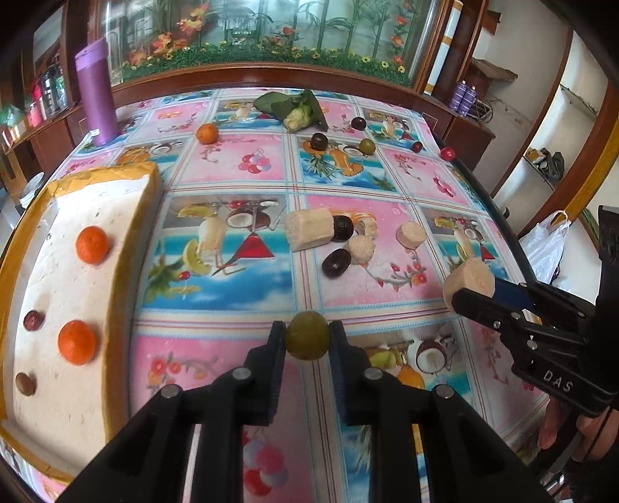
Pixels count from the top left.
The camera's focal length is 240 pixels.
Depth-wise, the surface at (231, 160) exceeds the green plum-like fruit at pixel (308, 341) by 15.4 centimetres.
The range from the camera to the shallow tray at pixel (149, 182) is 17.3 centimetres.
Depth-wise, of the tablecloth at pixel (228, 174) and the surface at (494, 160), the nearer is the tablecloth at pixel (228, 174).
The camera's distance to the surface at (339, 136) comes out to 34.5 centimetres.
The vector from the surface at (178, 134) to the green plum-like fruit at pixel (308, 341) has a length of 36.9 centimetres.
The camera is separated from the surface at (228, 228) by 20.4 centimetres.
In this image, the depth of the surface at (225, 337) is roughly 15.2 centimetres.
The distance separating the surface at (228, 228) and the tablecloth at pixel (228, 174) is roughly 8.4 centimetres.
